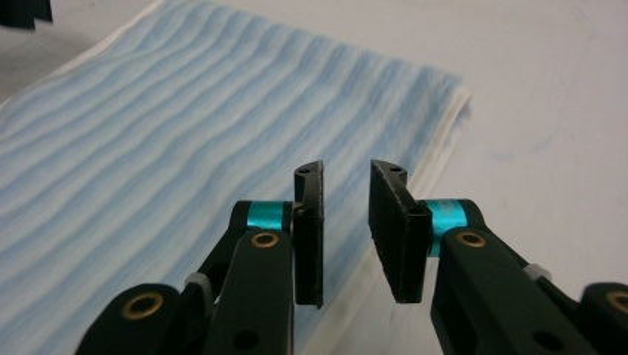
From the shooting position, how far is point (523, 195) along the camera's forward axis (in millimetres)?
150

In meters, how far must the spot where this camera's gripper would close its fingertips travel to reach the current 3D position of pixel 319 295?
0.04

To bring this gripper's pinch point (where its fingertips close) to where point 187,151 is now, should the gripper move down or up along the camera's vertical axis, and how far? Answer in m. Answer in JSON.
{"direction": "up", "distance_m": 0.021}

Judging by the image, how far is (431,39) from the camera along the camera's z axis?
9.09 inches

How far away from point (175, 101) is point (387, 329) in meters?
0.19

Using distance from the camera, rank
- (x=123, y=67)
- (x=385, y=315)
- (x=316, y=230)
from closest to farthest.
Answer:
(x=316, y=230) → (x=385, y=315) → (x=123, y=67)

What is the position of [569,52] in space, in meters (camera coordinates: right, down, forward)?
(0.167, -0.082, 0.209)

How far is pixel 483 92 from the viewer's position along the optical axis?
0.19 meters

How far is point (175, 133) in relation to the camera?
19.5cm

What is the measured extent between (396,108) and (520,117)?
68 mm

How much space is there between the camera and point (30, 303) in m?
0.14

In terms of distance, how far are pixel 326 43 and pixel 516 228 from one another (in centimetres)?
17.3

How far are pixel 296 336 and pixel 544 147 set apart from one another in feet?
0.50

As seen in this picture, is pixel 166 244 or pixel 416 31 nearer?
pixel 166 244

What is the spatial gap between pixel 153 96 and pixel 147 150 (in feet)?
0.16

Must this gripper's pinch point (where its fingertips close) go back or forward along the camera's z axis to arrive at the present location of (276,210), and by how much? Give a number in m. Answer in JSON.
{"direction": "back", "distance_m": 0.031}

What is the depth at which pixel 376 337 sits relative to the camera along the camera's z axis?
120mm

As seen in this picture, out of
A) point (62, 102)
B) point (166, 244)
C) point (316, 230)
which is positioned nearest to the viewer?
point (316, 230)

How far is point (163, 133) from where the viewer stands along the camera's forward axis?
0.642 ft

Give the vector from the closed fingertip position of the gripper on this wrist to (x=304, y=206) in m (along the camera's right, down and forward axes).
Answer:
(-0.011, 0.001, -0.033)

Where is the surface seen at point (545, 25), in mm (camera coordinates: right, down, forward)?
(166, -108, 229)

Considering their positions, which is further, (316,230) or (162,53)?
(162,53)

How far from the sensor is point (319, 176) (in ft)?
0.30

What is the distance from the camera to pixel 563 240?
0.446 feet

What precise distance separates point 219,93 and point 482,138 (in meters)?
0.16

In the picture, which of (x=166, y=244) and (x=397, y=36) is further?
(x=397, y=36)

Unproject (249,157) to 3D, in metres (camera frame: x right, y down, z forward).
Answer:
(-0.035, -0.011, 0.178)
